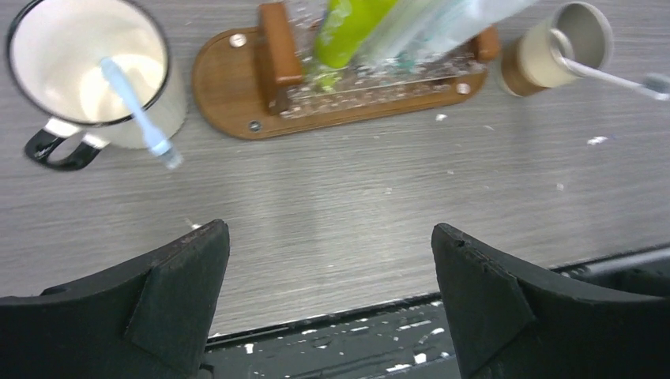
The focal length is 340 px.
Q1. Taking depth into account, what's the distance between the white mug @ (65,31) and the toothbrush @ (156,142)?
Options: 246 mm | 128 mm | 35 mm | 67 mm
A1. 128 mm

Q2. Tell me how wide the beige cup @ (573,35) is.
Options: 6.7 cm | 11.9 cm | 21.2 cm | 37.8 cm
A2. 6.7 cm

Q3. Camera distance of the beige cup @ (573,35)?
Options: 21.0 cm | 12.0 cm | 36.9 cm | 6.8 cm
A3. 36.9 cm

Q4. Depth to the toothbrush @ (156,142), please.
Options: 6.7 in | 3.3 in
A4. 6.7 in

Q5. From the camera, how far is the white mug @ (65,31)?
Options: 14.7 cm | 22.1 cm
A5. 22.1 cm

